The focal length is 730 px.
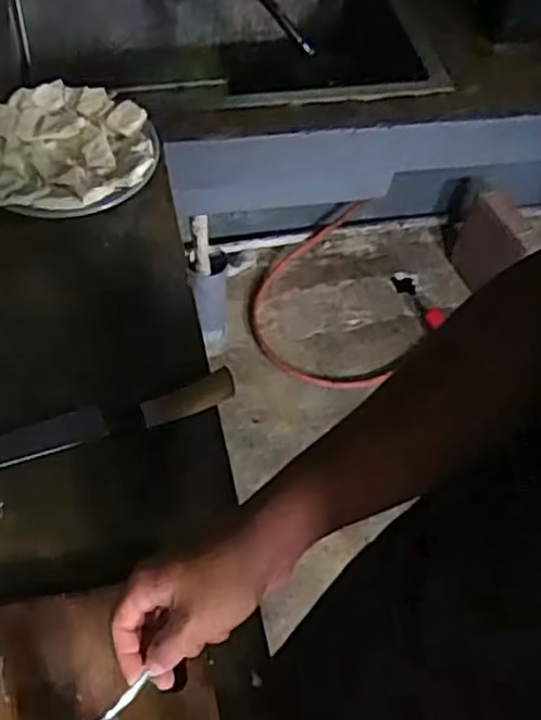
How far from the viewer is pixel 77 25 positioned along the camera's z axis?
1.202 m

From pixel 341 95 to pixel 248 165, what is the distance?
0.517 ft

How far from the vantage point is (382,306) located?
1.902m

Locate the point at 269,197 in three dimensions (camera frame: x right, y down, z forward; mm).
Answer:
(-8, -235, 1088)

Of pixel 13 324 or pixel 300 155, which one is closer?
pixel 13 324

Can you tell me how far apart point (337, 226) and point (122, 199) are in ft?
4.020

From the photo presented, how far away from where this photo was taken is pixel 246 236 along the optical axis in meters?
1.897

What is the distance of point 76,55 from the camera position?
1.245 metres

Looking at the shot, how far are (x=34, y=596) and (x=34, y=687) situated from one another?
72 millimetres

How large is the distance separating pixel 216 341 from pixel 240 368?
0.088 meters

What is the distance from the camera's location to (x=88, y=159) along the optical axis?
0.843m

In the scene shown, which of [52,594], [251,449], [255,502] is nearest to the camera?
[255,502]

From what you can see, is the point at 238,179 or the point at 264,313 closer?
the point at 238,179

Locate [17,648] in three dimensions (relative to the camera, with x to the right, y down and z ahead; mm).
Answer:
(-184, 210, 498)

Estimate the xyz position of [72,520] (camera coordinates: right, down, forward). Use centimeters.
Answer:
(-16.5, 13.3, 58.1)

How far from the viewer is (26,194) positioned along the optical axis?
0.777 metres

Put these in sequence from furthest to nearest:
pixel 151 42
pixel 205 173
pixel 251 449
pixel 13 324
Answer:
1. pixel 251 449
2. pixel 151 42
3. pixel 205 173
4. pixel 13 324

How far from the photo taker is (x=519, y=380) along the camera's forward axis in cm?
48.0

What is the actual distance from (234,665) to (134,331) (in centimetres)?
33.2

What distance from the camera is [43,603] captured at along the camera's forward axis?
519mm

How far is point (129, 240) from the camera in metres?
0.790

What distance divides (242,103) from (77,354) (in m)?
0.458

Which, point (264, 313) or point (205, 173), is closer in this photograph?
point (205, 173)
